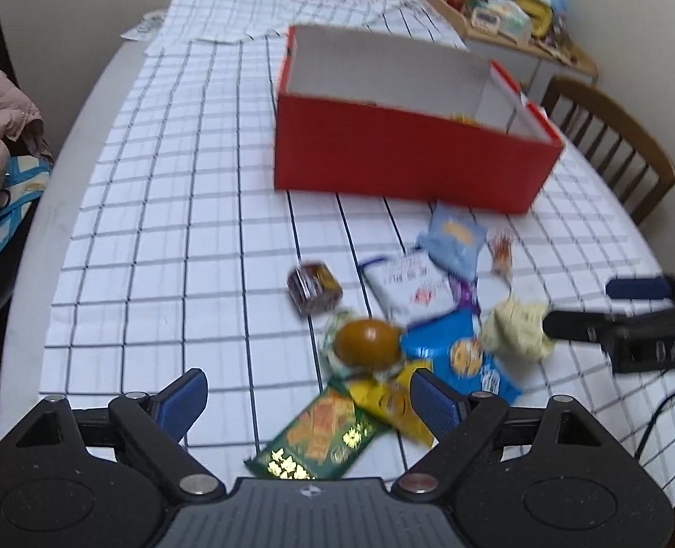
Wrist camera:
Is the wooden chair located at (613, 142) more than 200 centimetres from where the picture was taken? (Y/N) N
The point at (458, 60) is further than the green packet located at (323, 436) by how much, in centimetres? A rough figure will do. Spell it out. twenty-one centimetres
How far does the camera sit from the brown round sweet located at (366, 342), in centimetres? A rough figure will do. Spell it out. twenty-five centimetres
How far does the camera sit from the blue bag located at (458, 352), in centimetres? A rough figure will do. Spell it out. twenty-four centimetres
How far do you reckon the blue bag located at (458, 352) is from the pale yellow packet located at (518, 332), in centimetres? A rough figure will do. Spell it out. five centimetres
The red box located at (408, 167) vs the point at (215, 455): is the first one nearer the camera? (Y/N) N
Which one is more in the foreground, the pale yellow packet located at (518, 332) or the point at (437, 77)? the pale yellow packet located at (518, 332)
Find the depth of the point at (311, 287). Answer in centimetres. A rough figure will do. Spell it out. twenty-seven centimetres
